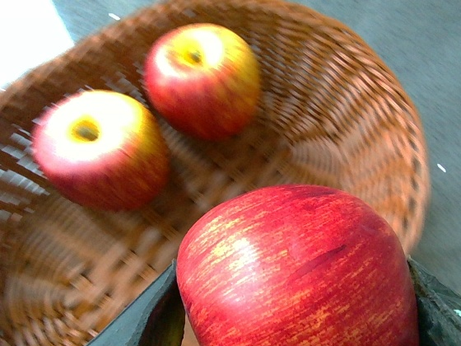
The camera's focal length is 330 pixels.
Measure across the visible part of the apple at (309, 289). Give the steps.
True size ≈ 5.7 cm
Endpoints: (180, 289), (413, 289)
Size in pixels = 413 - 180 = 233 px
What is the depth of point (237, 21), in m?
0.217
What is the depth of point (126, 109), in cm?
17.5
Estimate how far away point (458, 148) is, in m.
0.280
